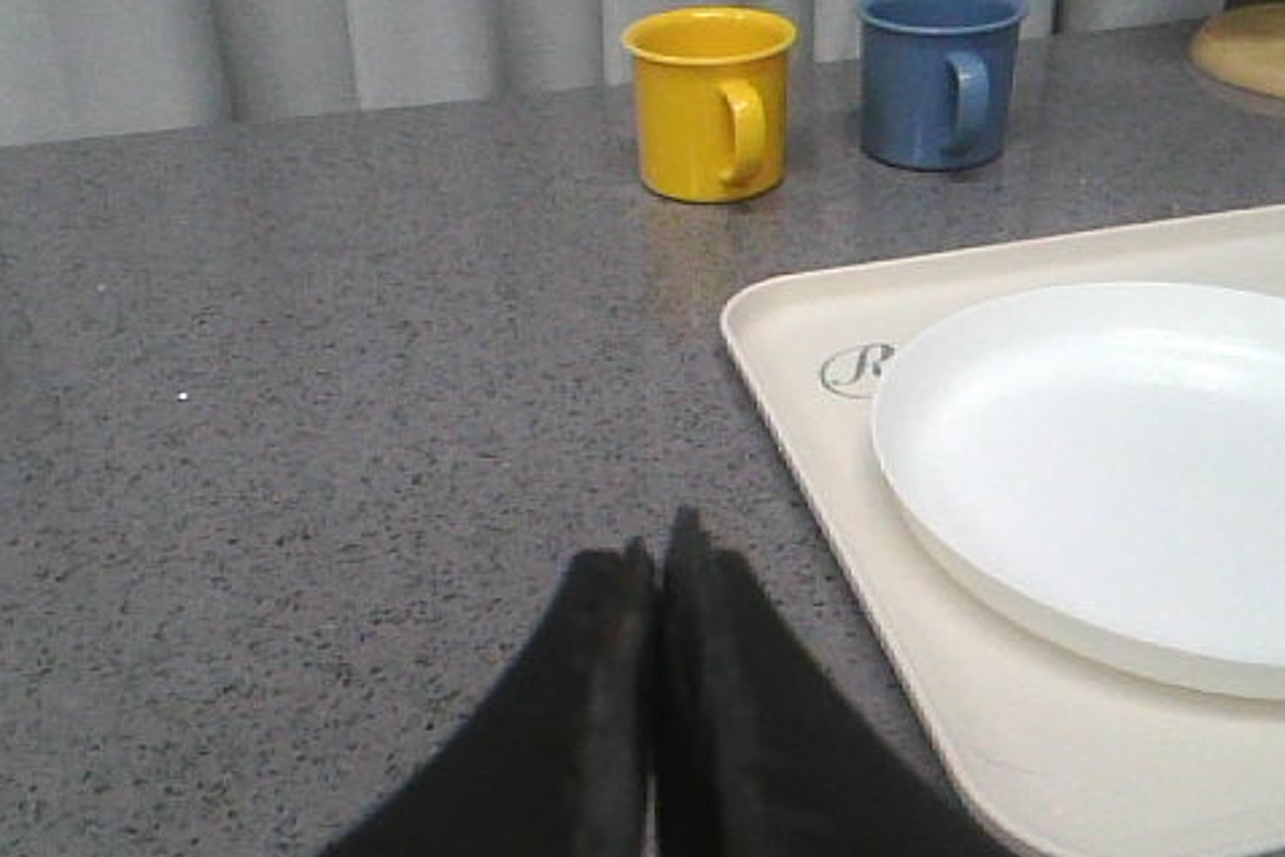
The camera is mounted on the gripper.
direction to move the yellow mug to reach the plate at x=1229, y=491, left or right: right
Toward the plate at x=1229, y=491, the tray at x=1122, y=780 must move in the image in this vertical direction: up.
Compared with the yellow mug, the plate at x=1229, y=491 is, in distance from the camera, closer.
